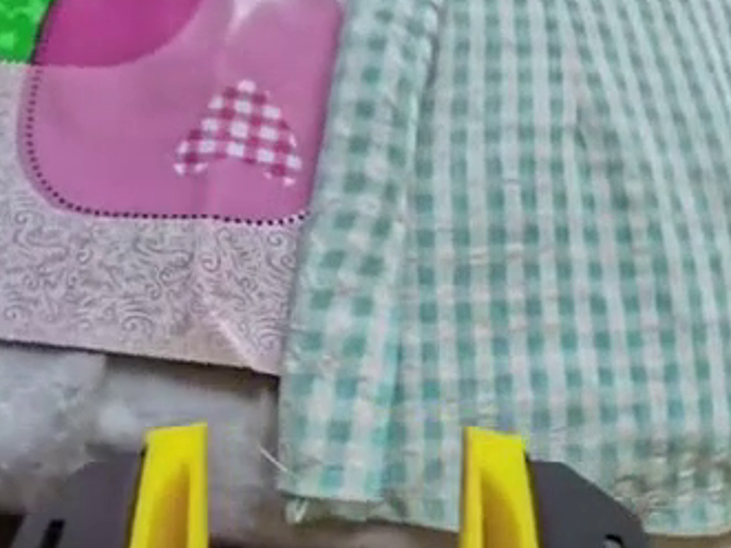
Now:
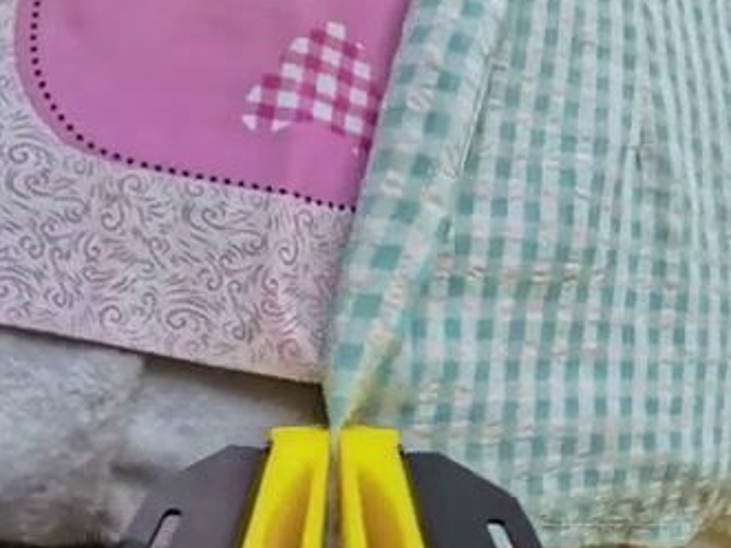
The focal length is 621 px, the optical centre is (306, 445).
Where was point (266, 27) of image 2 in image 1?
[193, 95]
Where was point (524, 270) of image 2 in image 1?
[460, 256]
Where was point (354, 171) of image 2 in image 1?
[274, 193]
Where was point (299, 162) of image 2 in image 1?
[218, 192]
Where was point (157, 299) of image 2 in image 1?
[115, 311]
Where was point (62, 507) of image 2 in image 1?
[54, 480]
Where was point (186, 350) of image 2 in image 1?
[135, 347]
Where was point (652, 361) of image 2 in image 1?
[632, 329]
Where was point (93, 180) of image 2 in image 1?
[72, 230]
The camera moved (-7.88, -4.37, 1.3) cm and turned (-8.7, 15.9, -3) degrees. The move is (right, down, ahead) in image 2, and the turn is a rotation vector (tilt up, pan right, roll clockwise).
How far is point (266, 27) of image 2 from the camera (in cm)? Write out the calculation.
Same point in image 1: (193, 95)
Lens distortion: too large to triangulate
Depth ≈ 16.3 cm
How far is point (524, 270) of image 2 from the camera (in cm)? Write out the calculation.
Same point in image 1: (460, 256)
Lens distortion: too large to triangulate
Depth ≈ 21.2 cm
